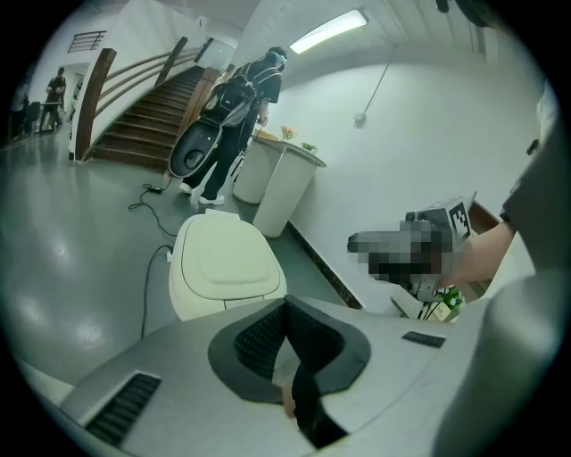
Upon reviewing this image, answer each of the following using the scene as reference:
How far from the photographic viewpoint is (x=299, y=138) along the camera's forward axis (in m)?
1.63

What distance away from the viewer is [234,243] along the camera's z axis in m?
0.29

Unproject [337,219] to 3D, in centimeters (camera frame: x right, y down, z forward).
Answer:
(44.0, -8.0, 111.6)

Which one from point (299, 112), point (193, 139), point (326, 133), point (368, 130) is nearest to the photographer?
point (193, 139)

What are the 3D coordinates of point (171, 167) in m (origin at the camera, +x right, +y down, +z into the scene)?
(-0.823, -0.439, 0.748)

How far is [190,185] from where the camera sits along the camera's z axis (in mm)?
1075

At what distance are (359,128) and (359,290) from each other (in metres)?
1.39

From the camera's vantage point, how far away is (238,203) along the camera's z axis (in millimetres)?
1527

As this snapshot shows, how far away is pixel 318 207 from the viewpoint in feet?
4.22

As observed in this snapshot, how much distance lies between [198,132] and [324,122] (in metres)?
1.33

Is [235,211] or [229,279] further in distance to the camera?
[235,211]

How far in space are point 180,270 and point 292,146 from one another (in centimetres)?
91.6

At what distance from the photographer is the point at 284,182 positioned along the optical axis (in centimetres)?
102.0

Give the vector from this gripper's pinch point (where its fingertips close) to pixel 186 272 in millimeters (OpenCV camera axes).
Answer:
(-163, 16, 67)

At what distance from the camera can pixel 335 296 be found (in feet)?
3.09

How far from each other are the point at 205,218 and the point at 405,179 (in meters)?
1.14

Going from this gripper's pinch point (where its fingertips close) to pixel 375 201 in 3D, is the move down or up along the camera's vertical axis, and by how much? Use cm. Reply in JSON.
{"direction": "up", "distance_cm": 25.3}

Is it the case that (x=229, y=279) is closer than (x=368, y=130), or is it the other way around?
(x=229, y=279)

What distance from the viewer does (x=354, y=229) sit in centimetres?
99.1

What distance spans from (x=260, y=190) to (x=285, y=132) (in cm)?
78.8

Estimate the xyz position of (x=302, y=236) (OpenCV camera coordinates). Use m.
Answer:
(0.162, 0.090, 1.391)

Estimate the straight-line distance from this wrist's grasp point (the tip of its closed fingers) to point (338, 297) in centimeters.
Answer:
103.8

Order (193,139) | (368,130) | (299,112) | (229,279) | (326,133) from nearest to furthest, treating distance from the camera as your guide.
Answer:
(229,279), (193,139), (368,130), (326,133), (299,112)

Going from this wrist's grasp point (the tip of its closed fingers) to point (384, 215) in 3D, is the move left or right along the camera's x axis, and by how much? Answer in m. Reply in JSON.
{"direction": "right", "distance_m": 0.677}

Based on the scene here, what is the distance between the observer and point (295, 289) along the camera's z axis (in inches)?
33.59

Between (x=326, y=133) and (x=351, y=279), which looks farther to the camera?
(x=326, y=133)

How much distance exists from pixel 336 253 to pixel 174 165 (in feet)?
4.72
